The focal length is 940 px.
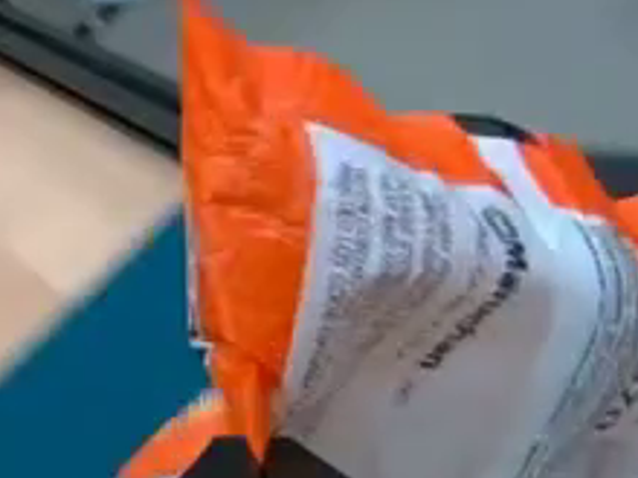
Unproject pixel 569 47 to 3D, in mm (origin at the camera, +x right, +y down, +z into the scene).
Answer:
(381, -296, 1591)

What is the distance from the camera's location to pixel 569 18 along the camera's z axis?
1.63 m

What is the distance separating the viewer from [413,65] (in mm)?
1650

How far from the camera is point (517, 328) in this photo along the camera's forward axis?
12.3 cm

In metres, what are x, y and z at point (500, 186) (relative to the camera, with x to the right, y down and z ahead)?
(0.023, -0.007, 0.132)

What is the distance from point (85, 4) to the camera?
2014 millimetres

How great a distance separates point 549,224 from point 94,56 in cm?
27.1

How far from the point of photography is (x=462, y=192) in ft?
0.41

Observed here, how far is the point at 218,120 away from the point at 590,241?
52 millimetres

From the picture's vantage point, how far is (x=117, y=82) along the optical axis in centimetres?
35.4

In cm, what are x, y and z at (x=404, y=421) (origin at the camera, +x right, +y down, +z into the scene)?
(1.0, 2.3, 12.1)

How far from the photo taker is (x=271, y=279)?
0.348 feet

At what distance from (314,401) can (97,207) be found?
24.4 cm

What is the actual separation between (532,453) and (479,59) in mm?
1540

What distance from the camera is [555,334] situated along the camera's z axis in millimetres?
125

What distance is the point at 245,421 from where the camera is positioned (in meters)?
0.10
